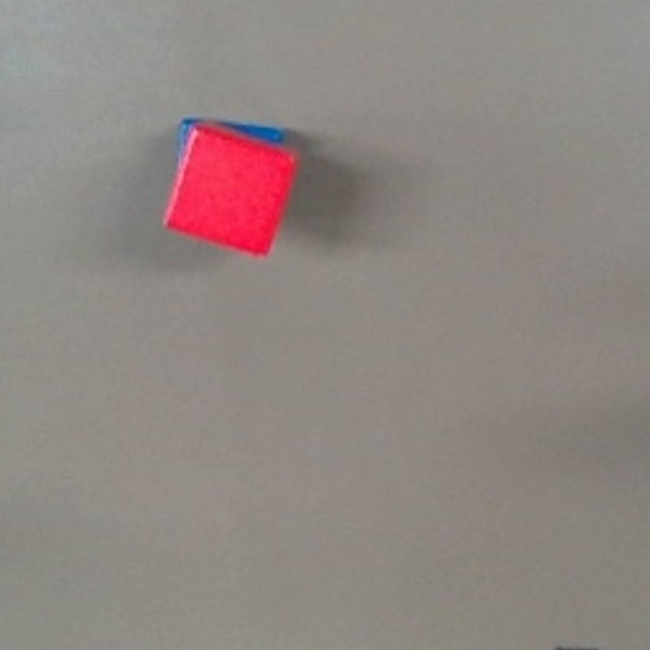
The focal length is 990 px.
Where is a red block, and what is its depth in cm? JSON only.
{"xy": [233, 192], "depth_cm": 44.3}
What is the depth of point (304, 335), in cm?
55.7
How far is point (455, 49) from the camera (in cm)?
52.2
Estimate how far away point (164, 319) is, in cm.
55.7
